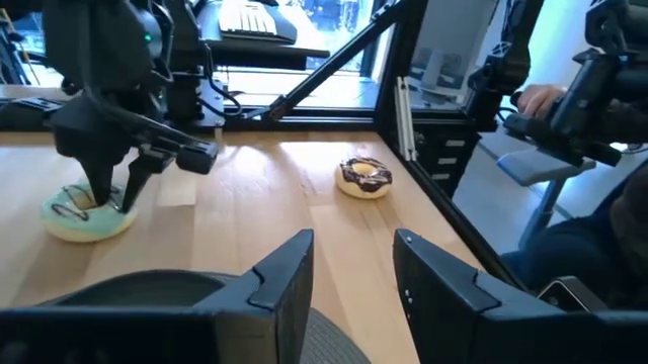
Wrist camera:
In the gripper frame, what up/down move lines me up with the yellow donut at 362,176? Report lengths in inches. Down by 3.6 inches.
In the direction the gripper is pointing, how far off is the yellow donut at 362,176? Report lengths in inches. 13.7 inches.
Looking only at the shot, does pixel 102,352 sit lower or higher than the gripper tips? Lower.
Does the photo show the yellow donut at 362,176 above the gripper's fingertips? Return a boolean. True.
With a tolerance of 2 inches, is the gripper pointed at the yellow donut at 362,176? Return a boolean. False
